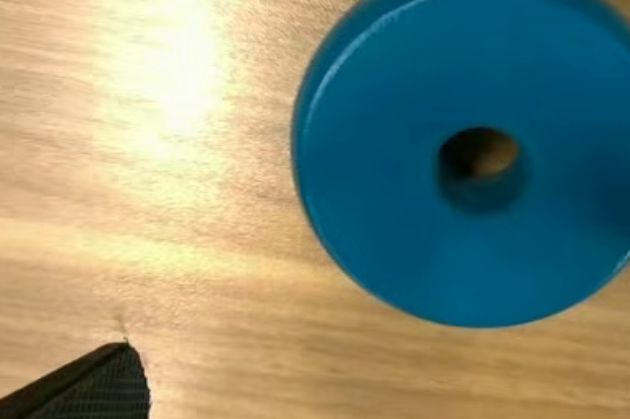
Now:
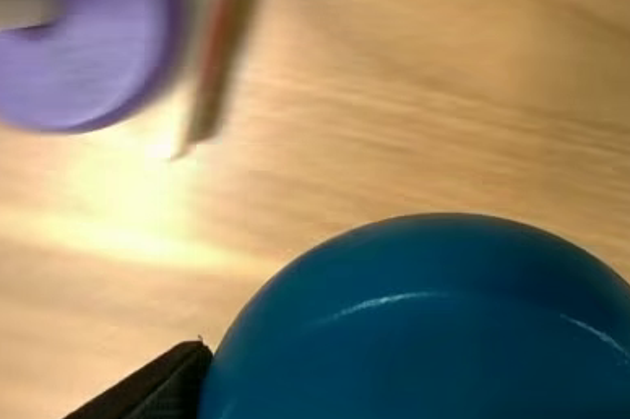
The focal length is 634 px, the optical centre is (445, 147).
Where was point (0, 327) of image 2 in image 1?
out of view
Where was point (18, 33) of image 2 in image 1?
out of view
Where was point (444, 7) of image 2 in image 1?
out of view
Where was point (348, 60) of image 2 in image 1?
out of view
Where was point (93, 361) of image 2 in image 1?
out of view
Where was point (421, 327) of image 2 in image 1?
moved
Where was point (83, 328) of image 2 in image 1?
out of view
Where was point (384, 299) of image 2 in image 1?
moved
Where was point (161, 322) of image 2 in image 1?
out of view
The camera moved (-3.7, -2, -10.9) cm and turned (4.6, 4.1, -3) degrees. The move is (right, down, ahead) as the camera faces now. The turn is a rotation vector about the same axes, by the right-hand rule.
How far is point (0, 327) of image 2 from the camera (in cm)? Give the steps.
Match in image 1: out of view, so can't triangulate
Depth ~ 24.2 cm
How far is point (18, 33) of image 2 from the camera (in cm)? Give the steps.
Match in image 1: out of view, so can't triangulate
Depth ~ 17.2 cm
